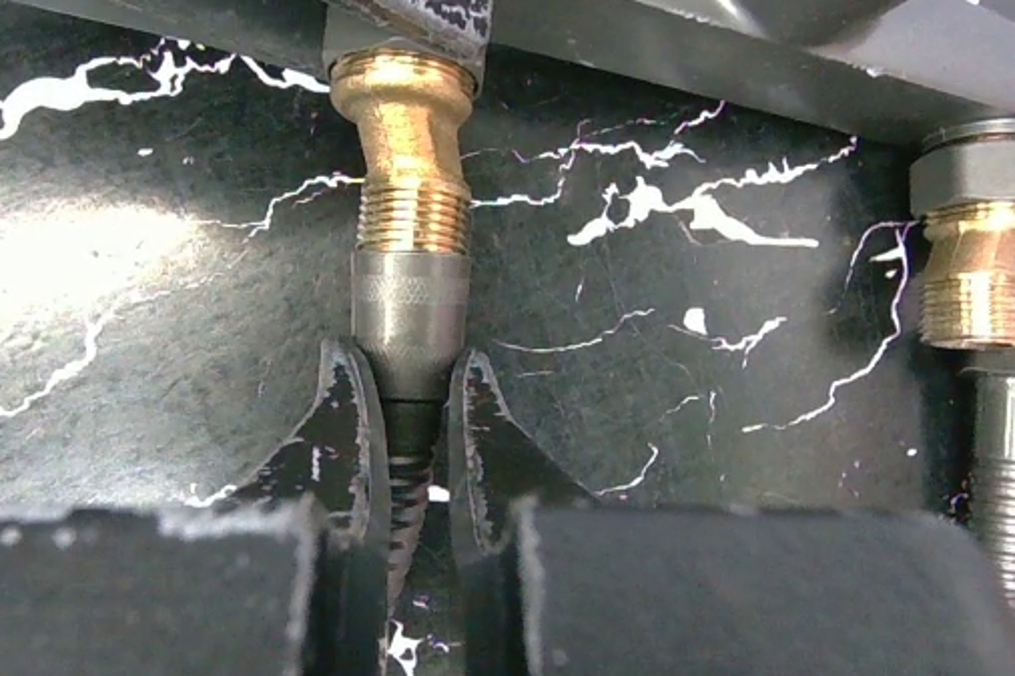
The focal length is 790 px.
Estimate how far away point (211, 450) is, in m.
0.164
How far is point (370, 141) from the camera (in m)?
0.135
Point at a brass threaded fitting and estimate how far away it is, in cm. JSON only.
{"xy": [410, 101], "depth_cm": 13.0}
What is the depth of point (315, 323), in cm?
17.2
